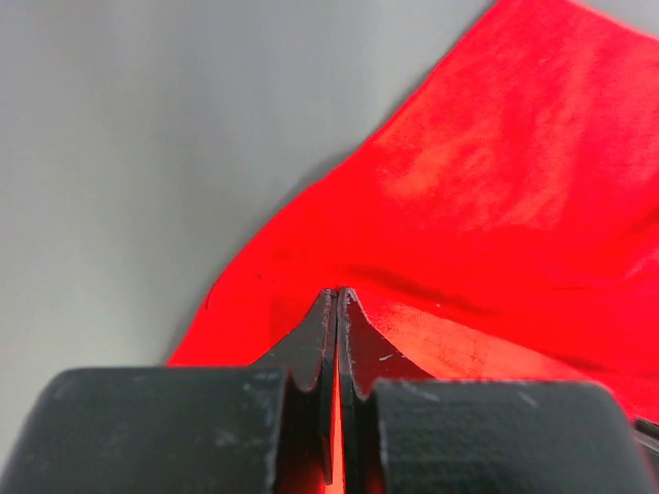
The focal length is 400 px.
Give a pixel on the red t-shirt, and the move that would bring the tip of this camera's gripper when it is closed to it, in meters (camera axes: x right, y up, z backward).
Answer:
[494, 185], offset (0.074, 0.048, -0.037)

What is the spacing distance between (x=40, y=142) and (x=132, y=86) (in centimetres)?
4.4

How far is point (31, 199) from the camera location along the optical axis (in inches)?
6.51

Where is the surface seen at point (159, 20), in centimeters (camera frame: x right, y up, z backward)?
(-6.8, 8.8, -15.5)

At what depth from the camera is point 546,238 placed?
0.196m

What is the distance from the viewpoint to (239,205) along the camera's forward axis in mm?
176

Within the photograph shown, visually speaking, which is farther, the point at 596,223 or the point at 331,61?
the point at 596,223

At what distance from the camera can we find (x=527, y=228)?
0.194 m

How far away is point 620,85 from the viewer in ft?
0.592

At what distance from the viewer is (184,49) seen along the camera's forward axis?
0.519 feet

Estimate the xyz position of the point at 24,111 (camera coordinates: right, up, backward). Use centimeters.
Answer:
(-12.3, 5.4, -15.7)

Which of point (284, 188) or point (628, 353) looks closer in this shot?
point (284, 188)

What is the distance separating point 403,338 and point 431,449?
168mm

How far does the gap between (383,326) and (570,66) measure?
14.4 cm

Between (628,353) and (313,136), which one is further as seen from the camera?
(628,353)

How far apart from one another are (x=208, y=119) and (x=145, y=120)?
0.025 meters

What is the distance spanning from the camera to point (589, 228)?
196 millimetres

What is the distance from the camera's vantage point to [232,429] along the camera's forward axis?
0.103ft
